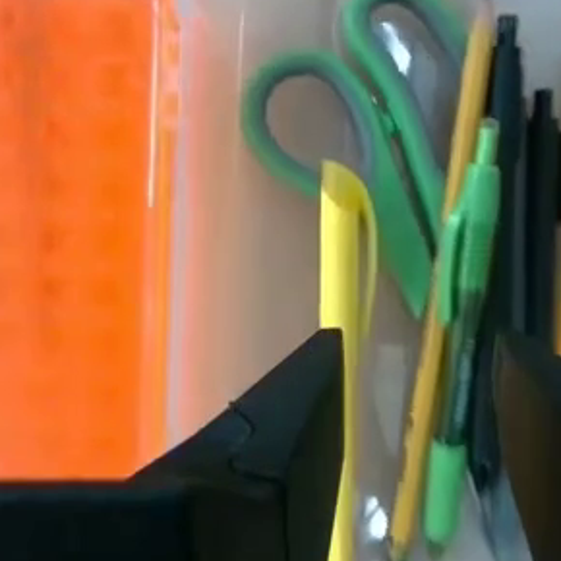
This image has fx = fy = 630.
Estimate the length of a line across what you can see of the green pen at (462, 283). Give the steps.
Actual size ≈ 13.7 cm
Edges: (429, 549), (482, 123)
Apparent size = sqrt((482 - 429)^2 + (549 - 123)^2) = 429 px
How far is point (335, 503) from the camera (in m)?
0.093
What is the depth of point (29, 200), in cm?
19.9
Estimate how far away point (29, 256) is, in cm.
20.0
